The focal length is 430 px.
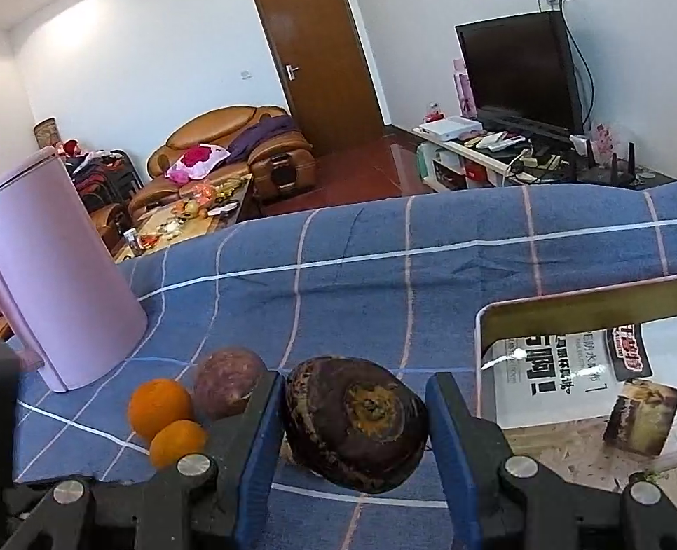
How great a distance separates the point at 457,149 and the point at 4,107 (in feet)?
14.365

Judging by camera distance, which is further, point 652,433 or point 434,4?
point 434,4

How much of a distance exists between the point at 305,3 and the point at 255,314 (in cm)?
432.1

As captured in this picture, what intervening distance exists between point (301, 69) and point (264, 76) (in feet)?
1.224

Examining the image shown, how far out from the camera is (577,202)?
0.262 meters

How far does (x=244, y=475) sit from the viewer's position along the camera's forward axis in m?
0.078

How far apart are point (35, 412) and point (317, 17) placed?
4.372 meters

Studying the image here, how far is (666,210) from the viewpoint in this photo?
22.6 centimetres

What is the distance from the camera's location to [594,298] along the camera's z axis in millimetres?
207

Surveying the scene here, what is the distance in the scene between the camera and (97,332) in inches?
14.40

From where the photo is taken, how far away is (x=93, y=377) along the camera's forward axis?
363mm

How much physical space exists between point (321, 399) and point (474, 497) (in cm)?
4.8

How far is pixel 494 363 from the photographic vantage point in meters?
0.232

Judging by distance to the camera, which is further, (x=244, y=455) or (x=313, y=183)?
(x=313, y=183)

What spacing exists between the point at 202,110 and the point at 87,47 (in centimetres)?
151.0

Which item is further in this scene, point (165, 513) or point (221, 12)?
point (221, 12)

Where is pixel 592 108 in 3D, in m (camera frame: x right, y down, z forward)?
(0.939, -0.618, 1.312)

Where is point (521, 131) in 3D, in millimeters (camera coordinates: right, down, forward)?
(754, -597, 1605)

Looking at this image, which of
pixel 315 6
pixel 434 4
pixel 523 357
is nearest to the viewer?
pixel 523 357

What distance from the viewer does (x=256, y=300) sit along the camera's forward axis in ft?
1.178

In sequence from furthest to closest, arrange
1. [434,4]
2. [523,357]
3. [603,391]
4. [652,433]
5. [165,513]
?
1. [434,4]
2. [523,357]
3. [603,391]
4. [652,433]
5. [165,513]

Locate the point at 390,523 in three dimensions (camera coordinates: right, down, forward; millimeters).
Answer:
(23, 116, 175)

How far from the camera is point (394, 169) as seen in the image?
10.763ft
